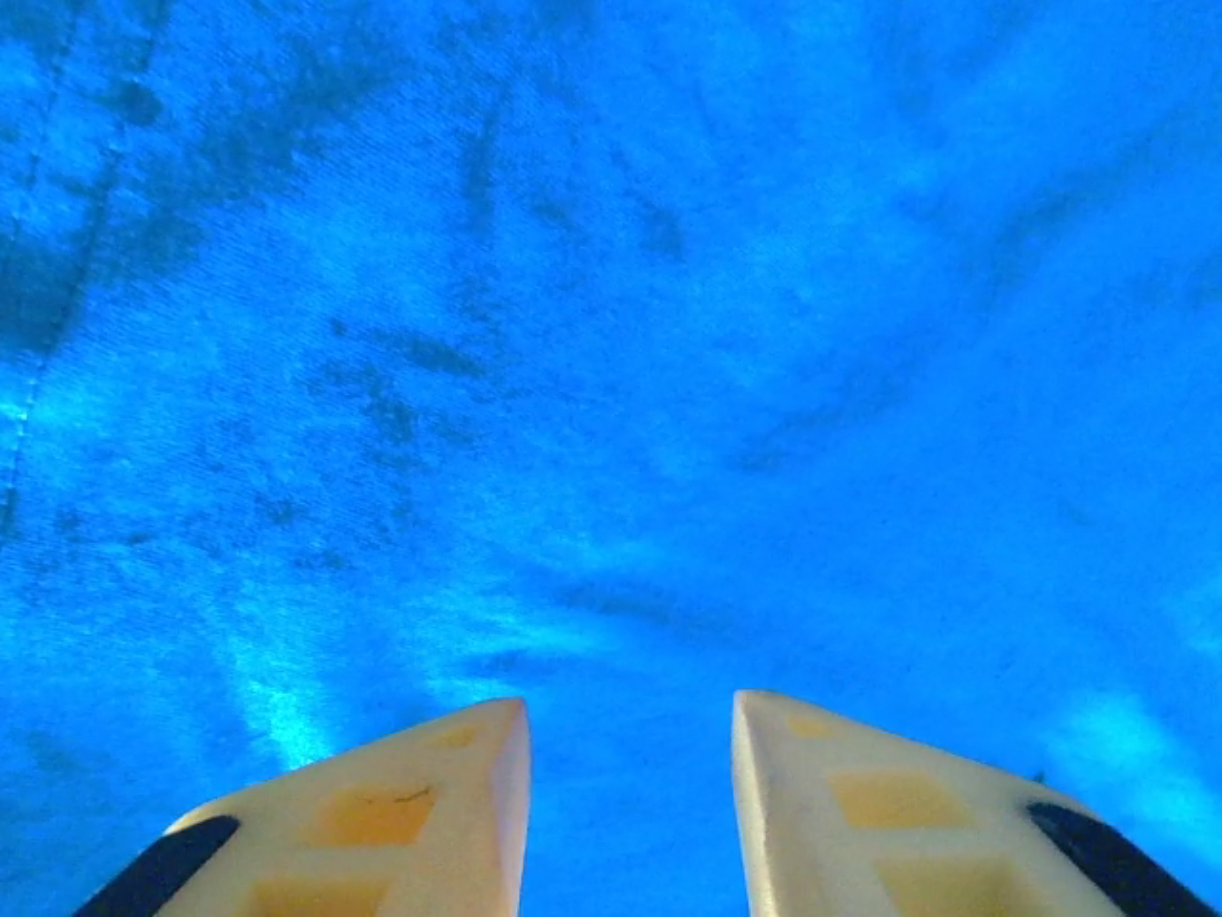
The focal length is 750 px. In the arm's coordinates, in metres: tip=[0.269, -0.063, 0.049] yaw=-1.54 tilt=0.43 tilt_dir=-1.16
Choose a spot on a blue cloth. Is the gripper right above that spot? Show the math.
Blue cloth: at (617, 363)
Going straight down, the gripper lands at: (547, 609)
Error right in the picture: about 0.012 m
Error up in the picture: about 0.041 m
Picture right, in the arm's axes = (cos(yaw), sin(yaw)) = (cos(-1.54), sin(-1.54)) = (0.031, -1.000)
Picture up, in the arm's axes = (-sin(yaw), cos(yaw)) = (1.000, 0.031)
Move = error right * picture right + error up * picture up = 0.012 * (0.031, -1.000) + 0.041 * (1.000, 0.031) = (0.041, -0.011) m
New position = tip + move = (0.269, -0.063) + (0.041, -0.011) = (0.310, -0.074) m
Distance to move = sqrt(0.041^2 + (-0.011)^2) = 0.042 m
Lined up (within 0.02 m)? 0.042 >= 0.02, so no
